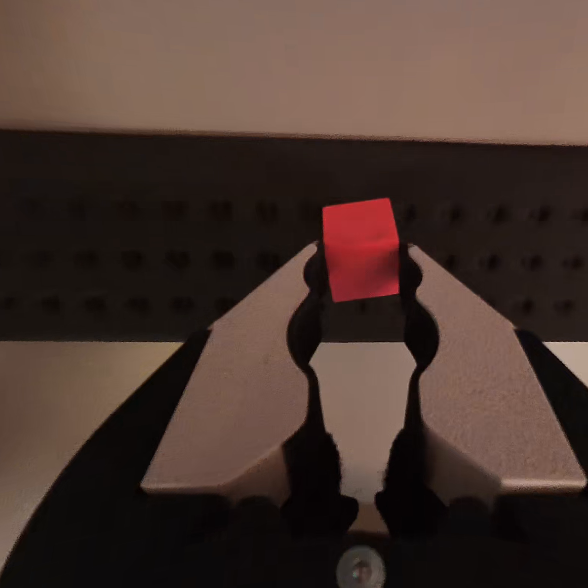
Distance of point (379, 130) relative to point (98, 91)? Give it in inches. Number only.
5.4

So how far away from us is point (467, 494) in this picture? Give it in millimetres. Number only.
63

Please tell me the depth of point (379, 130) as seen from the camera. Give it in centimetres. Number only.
20.3

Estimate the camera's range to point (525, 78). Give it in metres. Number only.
0.187

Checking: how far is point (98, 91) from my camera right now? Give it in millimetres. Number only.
219

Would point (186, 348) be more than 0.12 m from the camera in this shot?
no

